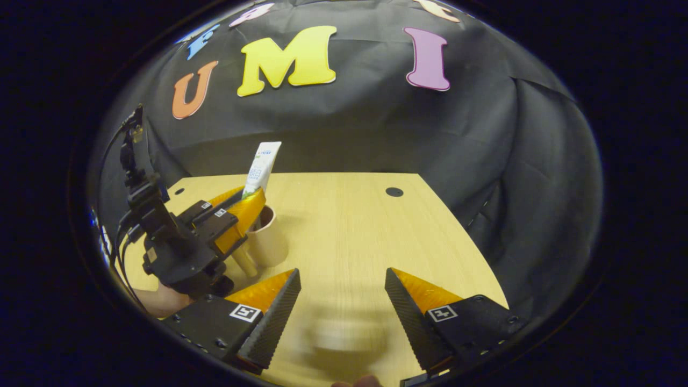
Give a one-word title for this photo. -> Robotics
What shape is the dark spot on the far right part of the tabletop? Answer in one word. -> Round
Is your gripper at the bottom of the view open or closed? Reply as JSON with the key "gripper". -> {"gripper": "open"}
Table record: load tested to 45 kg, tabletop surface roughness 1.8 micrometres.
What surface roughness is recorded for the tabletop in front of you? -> 1.8 micrometres
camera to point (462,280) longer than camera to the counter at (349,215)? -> no
